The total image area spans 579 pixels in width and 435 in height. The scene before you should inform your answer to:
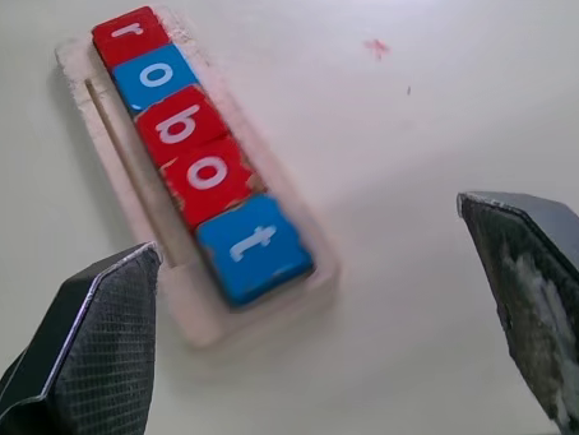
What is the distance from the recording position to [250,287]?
0.163 meters

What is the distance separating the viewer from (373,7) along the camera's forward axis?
9.67 inches

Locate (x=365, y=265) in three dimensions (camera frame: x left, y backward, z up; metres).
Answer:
(-0.027, -0.182, -0.017)

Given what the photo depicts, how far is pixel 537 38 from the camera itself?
223 mm

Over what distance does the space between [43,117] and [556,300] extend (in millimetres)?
212

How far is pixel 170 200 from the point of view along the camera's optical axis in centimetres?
18.9

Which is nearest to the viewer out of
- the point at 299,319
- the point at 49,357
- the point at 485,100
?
the point at 49,357

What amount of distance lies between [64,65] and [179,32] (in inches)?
2.14

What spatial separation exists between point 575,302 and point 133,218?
0.494 ft

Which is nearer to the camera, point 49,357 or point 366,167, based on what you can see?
point 49,357

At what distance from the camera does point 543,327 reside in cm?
7.5

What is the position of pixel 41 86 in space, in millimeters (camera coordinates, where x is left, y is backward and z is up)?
(114, -225, 61)

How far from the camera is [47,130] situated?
211 mm

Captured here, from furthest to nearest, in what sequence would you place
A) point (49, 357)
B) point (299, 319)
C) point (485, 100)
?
point (485, 100) > point (299, 319) > point (49, 357)

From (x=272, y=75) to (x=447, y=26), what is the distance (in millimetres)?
84

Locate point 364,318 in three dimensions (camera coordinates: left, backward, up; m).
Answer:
(-0.025, -0.172, -0.034)

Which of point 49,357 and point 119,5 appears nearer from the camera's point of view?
point 49,357

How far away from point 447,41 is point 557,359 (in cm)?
19.1

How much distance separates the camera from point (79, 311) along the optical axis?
70 mm

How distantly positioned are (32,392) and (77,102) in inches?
7.03

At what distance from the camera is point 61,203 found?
0.627 feet

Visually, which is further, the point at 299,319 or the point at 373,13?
the point at 373,13

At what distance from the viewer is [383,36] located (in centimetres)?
24.0
